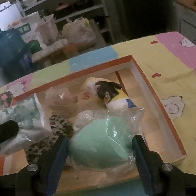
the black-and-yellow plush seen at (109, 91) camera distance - 9 inches
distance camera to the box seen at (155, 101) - 9 inches
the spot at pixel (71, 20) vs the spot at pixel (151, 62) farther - The spot at pixel (71, 20)
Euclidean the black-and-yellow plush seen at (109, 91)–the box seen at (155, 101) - 3 inches
